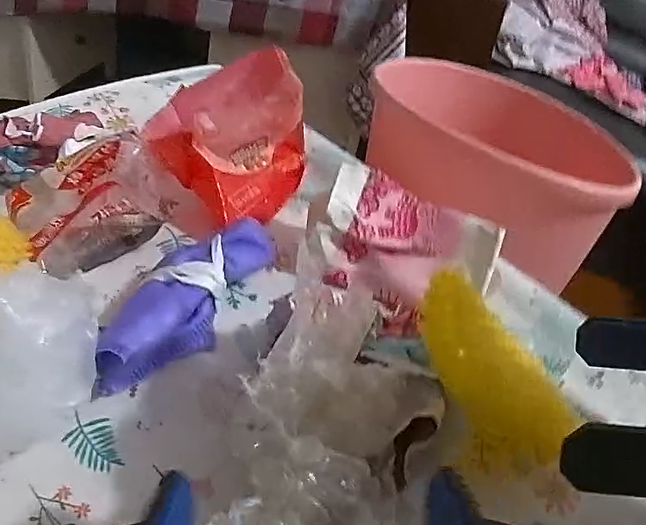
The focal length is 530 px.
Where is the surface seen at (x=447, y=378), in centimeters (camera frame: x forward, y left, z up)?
(15.8, -3.8, -3.5)

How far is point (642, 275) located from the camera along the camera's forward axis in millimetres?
1155

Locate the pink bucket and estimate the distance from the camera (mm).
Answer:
[498,167], 304 mm

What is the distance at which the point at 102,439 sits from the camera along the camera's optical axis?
0.166 metres

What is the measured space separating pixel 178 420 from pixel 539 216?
25.2 cm

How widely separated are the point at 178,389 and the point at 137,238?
8.5 cm

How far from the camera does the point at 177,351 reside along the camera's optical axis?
19.2 centimetres

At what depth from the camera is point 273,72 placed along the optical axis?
0.261 m

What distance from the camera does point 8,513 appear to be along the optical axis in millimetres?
135

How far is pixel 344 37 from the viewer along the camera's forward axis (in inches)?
41.86

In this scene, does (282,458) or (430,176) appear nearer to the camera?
(282,458)

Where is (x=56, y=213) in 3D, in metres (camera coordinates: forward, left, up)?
(0.213, 0.116, 0.025)

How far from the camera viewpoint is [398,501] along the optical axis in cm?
15.0

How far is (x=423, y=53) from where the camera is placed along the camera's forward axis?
39.38 inches

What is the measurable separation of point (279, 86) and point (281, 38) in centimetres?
90.4

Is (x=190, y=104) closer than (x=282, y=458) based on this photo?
No

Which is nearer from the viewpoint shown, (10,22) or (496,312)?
(496,312)

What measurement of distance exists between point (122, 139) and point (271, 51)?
0.285 feet
